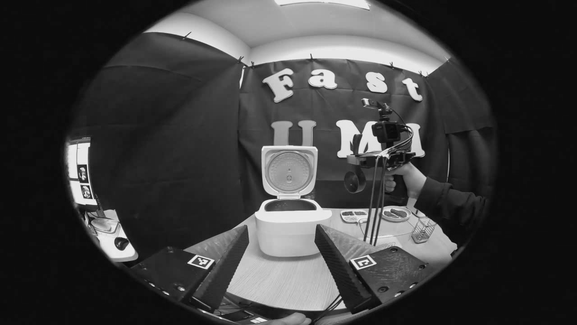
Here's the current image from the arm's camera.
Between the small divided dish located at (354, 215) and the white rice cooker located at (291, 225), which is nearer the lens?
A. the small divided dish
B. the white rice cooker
B
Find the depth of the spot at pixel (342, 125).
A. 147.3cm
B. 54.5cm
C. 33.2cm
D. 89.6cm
D
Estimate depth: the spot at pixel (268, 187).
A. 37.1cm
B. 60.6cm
B
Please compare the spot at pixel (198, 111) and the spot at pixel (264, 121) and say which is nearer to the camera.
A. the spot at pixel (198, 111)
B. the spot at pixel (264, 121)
A
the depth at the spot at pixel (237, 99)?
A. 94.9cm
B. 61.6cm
A
